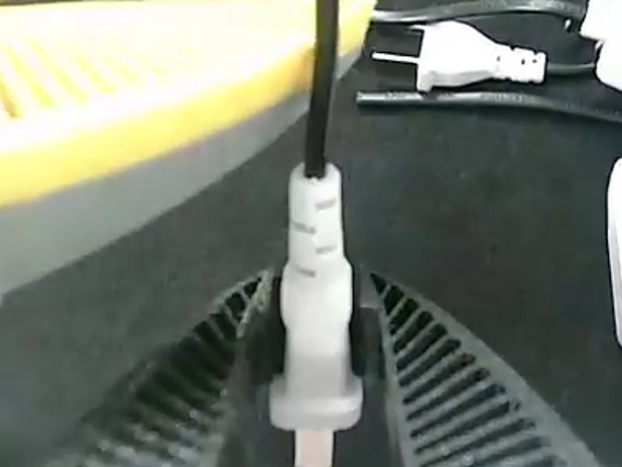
* **point (x=348, y=334) observed depth (cm):** 12.5
* **point (x=65, y=74) depth (from camera) (cm):** 8.2
* **point (x=486, y=7) distance from viewpoint (cm):** 21.7
* **point (x=550, y=381) depth from viewpoint (cm):** 18.3
* **3D distance between point (x=550, y=381) and point (x=24, y=456) (cm):** 14.9
* **point (x=560, y=3) distance from lens (cm):** 20.2
* **depth to point (x=24, y=456) (cm):** 21.5
* **viewer distance to point (x=268, y=152) (cm):** 22.8
